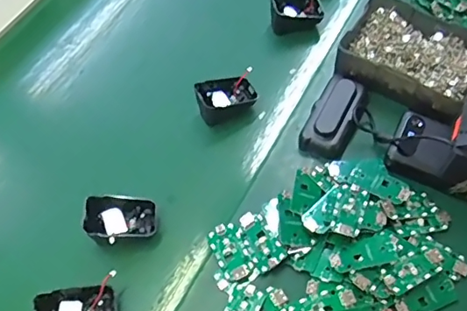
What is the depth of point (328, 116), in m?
0.552
